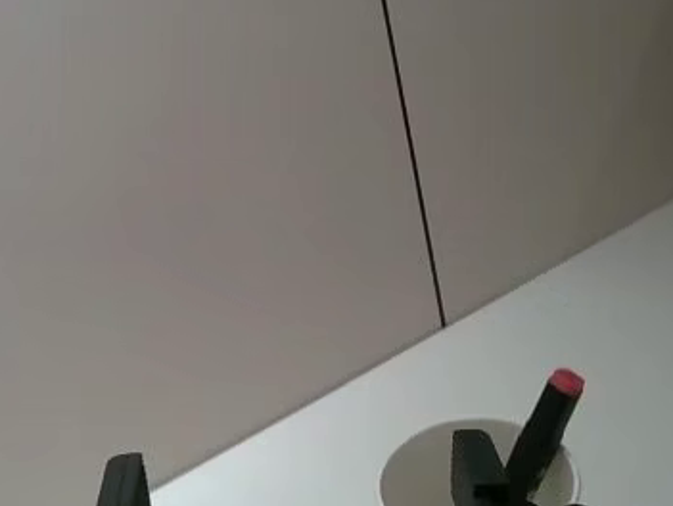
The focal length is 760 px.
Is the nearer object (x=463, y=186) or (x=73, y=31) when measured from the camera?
(x=73, y=31)

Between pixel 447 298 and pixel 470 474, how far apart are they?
49.2 cm

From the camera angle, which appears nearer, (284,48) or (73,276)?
(73,276)

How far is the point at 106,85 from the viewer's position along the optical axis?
0.45m

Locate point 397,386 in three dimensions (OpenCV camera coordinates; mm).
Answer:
(46, 102, 595)

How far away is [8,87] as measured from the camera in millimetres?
421

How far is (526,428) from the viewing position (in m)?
0.34

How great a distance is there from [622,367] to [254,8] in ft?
1.19

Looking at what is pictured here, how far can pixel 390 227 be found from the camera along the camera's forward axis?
0.60 metres

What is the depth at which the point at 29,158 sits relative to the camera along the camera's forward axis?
17.21 inches

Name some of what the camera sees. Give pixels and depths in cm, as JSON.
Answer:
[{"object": "wall", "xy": [37, 154], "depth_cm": 43.9}]

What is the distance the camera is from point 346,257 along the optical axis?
58.8cm

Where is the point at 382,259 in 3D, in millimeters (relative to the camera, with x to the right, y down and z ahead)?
(35, 5, 608)

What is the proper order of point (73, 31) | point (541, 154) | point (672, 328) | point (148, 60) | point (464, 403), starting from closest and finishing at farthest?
point (73, 31) → point (148, 60) → point (464, 403) → point (672, 328) → point (541, 154)

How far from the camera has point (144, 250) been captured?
0.49m

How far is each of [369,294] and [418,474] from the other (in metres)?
0.26

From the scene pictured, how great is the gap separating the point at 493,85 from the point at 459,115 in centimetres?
4.2

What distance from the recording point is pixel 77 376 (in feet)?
1.60
